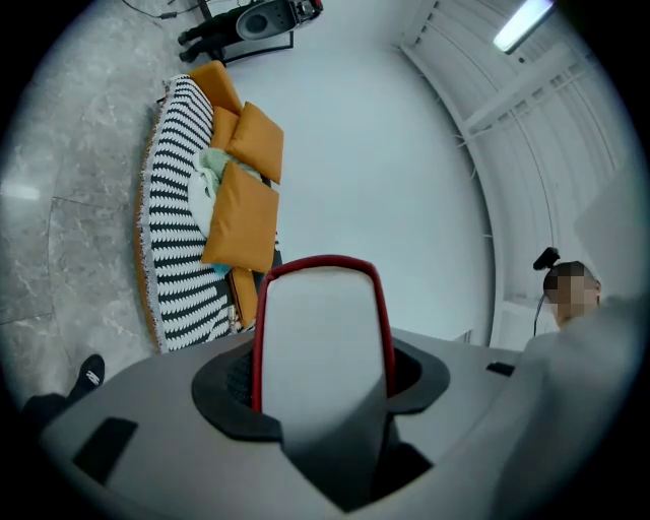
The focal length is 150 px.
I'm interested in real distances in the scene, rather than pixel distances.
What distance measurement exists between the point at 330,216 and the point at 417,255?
2.509ft

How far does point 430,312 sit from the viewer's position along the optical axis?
1130mm

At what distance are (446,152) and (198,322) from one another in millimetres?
2304

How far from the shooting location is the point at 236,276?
2.494 ft

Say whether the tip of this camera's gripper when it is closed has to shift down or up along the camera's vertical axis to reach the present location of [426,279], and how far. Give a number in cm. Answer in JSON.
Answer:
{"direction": "down", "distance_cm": 14.1}

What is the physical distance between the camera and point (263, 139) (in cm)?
77.5

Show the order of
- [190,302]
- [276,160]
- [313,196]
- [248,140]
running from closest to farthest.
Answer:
1. [190,302]
2. [248,140]
3. [276,160]
4. [313,196]

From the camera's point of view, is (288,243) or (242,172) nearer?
(242,172)

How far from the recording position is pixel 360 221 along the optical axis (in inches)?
43.26

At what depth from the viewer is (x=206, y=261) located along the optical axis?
55.7 centimetres

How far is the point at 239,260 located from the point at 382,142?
1429mm

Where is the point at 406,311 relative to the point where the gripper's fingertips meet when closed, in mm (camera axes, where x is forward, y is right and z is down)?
(1009, 682, 394)

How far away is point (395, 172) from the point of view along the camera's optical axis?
1.111 metres

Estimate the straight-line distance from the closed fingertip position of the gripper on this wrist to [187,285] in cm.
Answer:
64.1

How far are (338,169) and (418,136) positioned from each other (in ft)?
3.138

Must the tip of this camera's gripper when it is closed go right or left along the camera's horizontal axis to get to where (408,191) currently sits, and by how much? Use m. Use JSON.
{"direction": "right", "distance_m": 0.711}

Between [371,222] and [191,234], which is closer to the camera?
[191,234]

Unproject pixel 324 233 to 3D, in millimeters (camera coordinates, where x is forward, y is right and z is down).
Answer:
(1086, 19, -167)

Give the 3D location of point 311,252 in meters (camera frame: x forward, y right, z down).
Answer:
(1.082, -0.075, -0.029)

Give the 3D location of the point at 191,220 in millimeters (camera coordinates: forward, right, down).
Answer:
(530, -554, -151)

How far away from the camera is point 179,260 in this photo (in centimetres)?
45.2

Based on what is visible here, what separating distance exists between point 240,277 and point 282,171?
0.833m

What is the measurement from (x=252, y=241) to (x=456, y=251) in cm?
163.3

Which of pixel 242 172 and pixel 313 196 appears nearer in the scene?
pixel 242 172

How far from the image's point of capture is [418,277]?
44.22 inches

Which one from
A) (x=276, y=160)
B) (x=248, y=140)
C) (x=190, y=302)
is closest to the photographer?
(x=190, y=302)

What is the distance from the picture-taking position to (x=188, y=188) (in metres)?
0.506
